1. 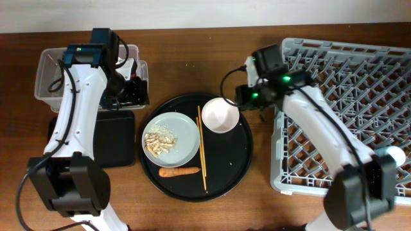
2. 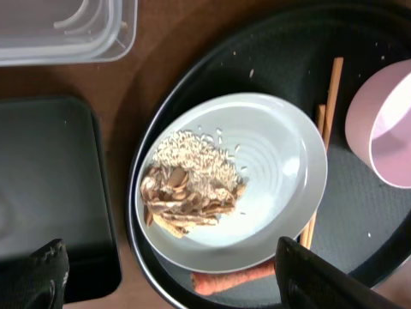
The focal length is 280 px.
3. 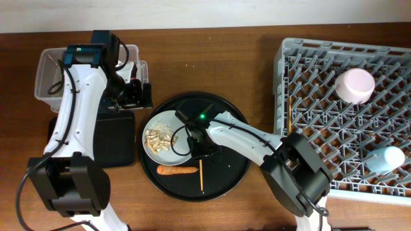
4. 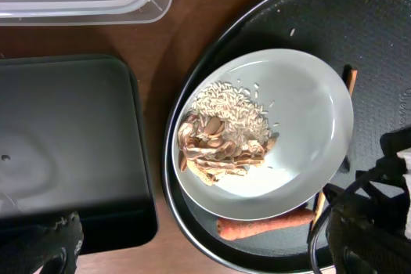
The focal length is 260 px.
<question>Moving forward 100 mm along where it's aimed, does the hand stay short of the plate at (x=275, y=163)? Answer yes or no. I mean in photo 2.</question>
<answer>Yes</answer>
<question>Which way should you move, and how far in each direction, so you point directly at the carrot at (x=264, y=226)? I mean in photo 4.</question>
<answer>Right 67 mm; down 155 mm</answer>
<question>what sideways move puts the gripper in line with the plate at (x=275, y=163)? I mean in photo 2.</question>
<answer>Right 99 mm</answer>
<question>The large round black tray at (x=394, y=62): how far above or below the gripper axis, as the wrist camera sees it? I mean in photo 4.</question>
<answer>Up 23 mm</answer>
